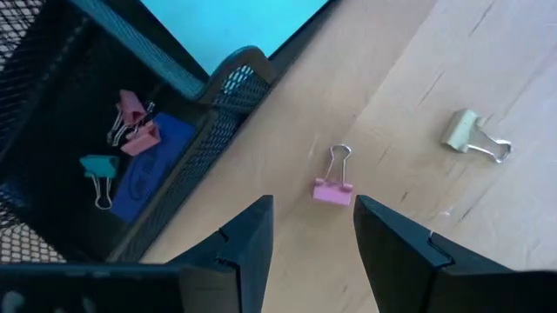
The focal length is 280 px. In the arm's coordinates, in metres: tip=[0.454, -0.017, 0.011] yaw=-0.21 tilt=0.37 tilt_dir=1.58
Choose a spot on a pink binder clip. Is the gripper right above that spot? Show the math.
Pink binder clip: at (333, 188)
Where the gripper would land: (306, 203)
Error right in the image ≈ 0.012 m
Error up in the image ≈ 0.007 m
Image right, in the arm's axes = (cos(yaw), sin(yaw)) = (cos(-0.21), sin(-0.21)) = (0.978, -0.208)
Image up, in the arm's axes = (-sin(yaw), cos(yaw)) = (0.208, 0.978)
Move = error right × image right + error up × image up = 0.012 × (0.978, -0.208) + 0.007 × (0.208, 0.978) = (0.013, 0.004) m
New position = tip + move = (0.454, -0.017) + (0.013, 0.004) = (0.467, -0.013) m
Distance to move = √(0.013² + 0.004²) = 0.014 m
Lined up (within 0.02 m)? 0.014 < 0.02, so yes
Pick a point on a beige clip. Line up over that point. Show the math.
Beige clip: at (471, 137)
Where the gripper would land: (306, 203)
Error right in the image ≈ 0.068 m
Error up in the image ≈ 0.029 m
Image right, in the arm's axes = (cos(yaw), sin(yaw)) = (cos(-0.21), sin(-0.21)) = (0.978, -0.208)
Image up, in the arm's axes = (-sin(yaw), cos(yaw)) = (0.208, 0.978)
Move = error right × image right + error up × image up = 0.068 × (0.978, -0.208) + 0.029 × (0.208, 0.978) = (0.073, 0.014) m
New position = tip + move = (0.454, -0.017) + (0.073, 0.014) = (0.527, -0.003) m
Distance to move = √(0.073² + 0.014²) = 0.074 m
Lined up before moving (within 0.02 m)? 0.074 ≥ 0.02, so no
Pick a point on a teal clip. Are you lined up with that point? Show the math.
Teal clip: at (98, 169)
Where the gripper would land: (306, 203)
Error right in the image ≈ -0.093 m
Error up in the image ≈ 0.015 m
Image right, in the arm's axes = (cos(yaw), sin(yaw)) = (cos(-0.21), sin(-0.21)) = (0.978, -0.208)
Image up, in the arm's axes = (-sin(yaw), cos(yaw)) = (0.208, 0.978)
Move = error right × image right + error up × image up = -0.093 × (0.978, -0.208) + 0.015 × (0.208, 0.978) = (-0.088, 0.034) m
New position = tip + move = (0.454, -0.017) + (-0.088, 0.034) = (0.366, 0.017) m
Distance to move = √((-0.088)² + 0.034²) = 0.094 m
Lined up (within 0.02 m)? 0.094 ≥ 0.02, so no
